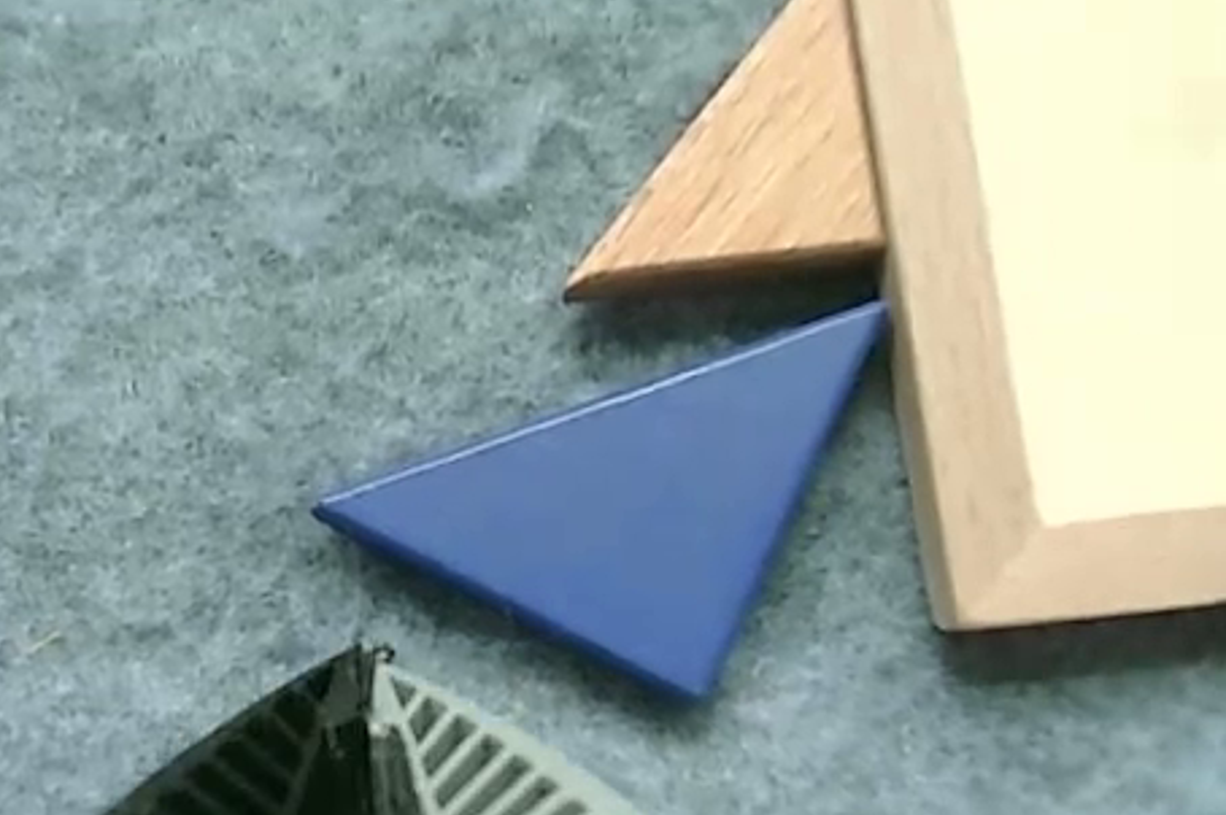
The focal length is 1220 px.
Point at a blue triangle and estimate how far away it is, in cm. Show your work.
Location: (625, 511)
Opposite edges: (597, 403), (701, 693)
Span in the image = √((701 - 597)² + (693 - 403)²) = 308 px
Physical span ≈ 3.3 cm
Depth = focal length × physical span / span in the image = 1220 × 3.3 / 308 = 13.1 cm
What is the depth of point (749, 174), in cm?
13.2
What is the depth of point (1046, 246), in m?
0.133
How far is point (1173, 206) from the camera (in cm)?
13.2
